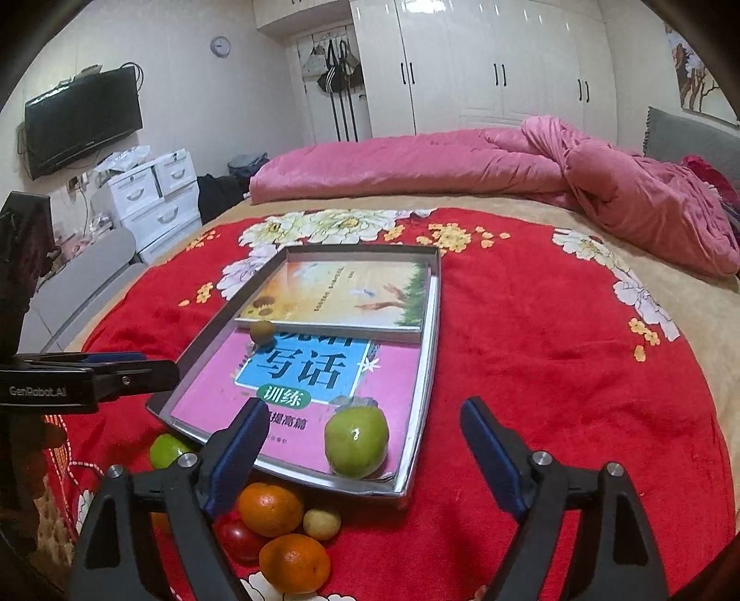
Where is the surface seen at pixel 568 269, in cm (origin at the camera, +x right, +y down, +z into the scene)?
(26.0, -7.0, 29.6)

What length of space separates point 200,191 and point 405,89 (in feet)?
6.221

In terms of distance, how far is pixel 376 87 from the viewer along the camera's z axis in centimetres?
187.5

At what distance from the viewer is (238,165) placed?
1.855 metres

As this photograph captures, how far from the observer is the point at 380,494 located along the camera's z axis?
0.128 meters

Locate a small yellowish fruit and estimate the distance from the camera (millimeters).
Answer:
[323,524], 135 millimeters

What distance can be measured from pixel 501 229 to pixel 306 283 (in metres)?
0.307

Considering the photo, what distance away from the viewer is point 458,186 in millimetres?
613

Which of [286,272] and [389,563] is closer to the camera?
[389,563]

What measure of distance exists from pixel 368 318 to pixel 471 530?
20.5 cm

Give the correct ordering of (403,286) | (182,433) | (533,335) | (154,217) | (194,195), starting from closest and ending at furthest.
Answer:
(182,433) → (533,335) → (403,286) → (154,217) → (194,195)

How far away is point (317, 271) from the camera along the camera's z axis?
1.210 feet

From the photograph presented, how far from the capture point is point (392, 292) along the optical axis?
311mm

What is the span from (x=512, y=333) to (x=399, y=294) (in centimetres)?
12.8

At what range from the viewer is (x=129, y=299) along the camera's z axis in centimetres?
39.7

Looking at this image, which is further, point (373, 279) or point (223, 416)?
point (373, 279)

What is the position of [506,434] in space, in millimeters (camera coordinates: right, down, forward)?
(45, 36, 78)

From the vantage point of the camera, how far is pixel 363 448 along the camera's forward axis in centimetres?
14.7
